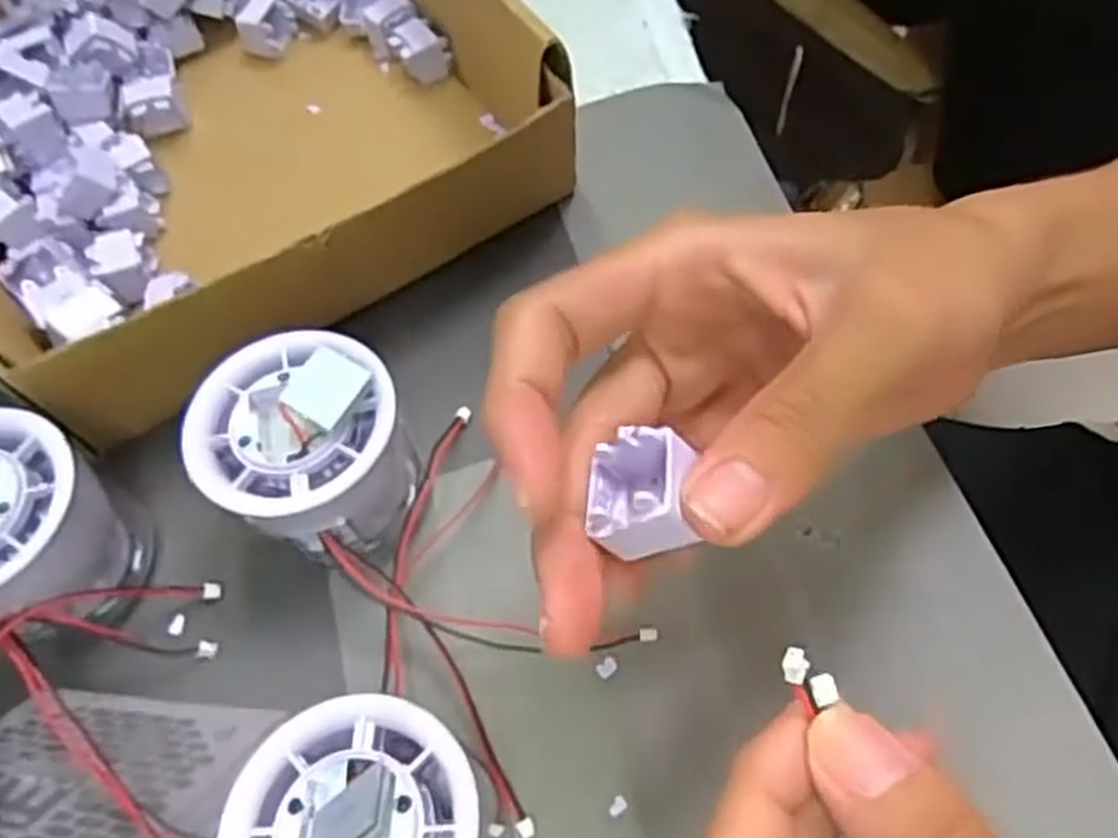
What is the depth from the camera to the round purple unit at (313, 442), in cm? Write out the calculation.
Edges: (179, 448), (412, 448)
True span across the line of sight ≈ 7.0 cm
Span in pixels = 412 − 179 = 233 px
Focal length ≈ 940 px
Distance from the camera = focal length × true span / span in pixels = 940 × 7.0 / 233 = 28.2 cm
